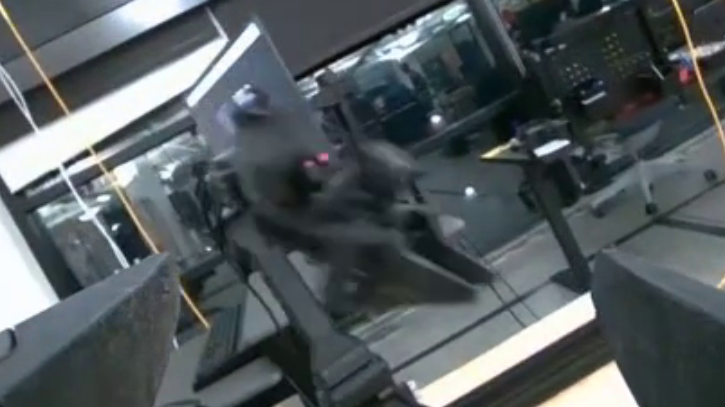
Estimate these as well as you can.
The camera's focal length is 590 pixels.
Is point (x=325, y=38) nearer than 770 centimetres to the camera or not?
Yes

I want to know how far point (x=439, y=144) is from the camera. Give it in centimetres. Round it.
366 centimetres

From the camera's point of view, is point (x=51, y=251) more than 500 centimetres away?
No

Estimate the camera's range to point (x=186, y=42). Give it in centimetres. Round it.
347 centimetres

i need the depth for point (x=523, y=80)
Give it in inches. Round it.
145 inches

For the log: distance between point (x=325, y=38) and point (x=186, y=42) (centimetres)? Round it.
85 centimetres

